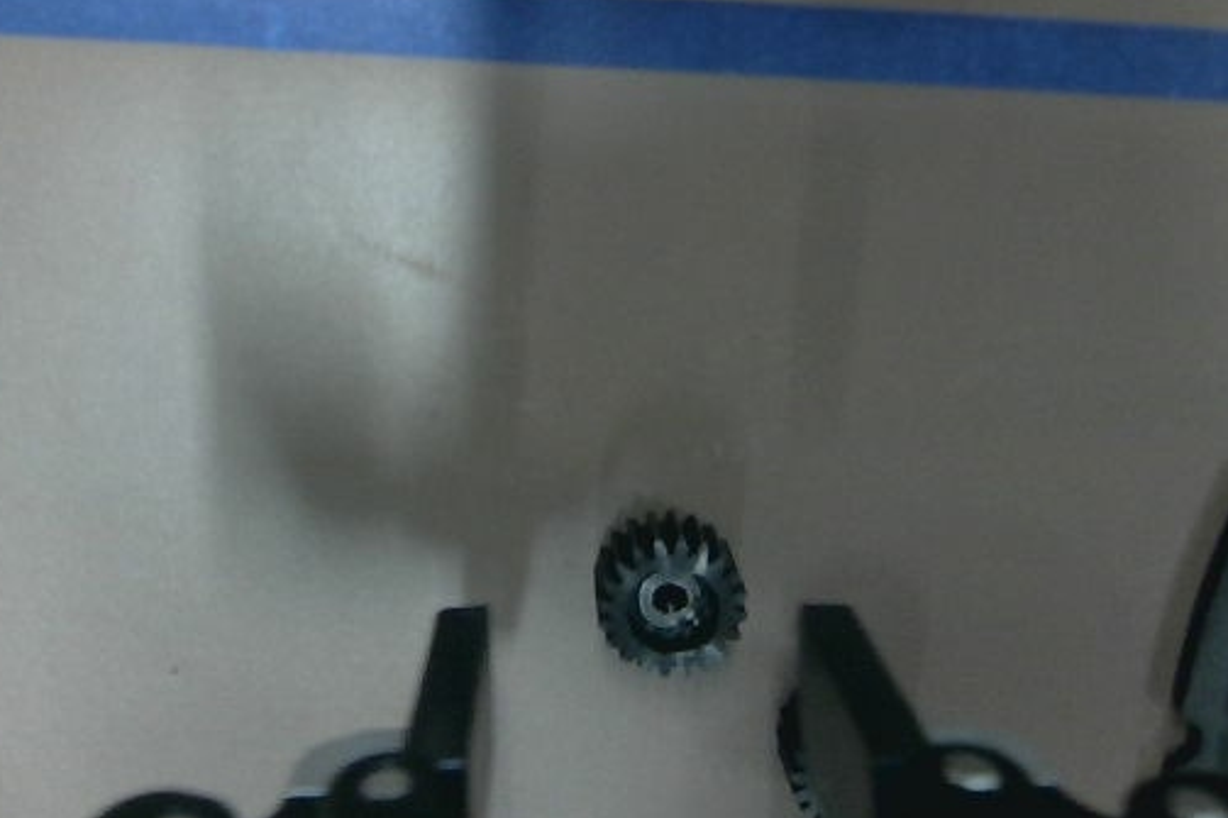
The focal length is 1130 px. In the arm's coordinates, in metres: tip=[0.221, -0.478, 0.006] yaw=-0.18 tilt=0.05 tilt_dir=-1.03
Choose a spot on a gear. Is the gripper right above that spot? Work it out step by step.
Gear: at (670, 592)
Going straight down, the gripper lands at: (638, 646)
Gap right in the image ≈ 0.005 m
Gap up in the image ≈ 0.008 m
Image right, in the arm's axes = (cos(yaw), sin(yaw)) = (cos(-0.18), sin(-0.18)) = (0.984, -0.179)
Image up, in the arm's axes = (-sin(yaw), cos(yaw)) = (0.179, 0.984)
Move = gap right × image right + gap up × image up = 0.005 × (0.984, -0.179) + 0.008 × (0.179, 0.984) = (0.006, 0.007) m
Target = tip + move = (0.221, -0.478) + (0.006, 0.007) = (0.227, -0.471) m
Distance to move = √(0.006² + 0.007²) = 0.009 m
Lined up (within 0.02 m)? 0.009 < 0.02, so yes
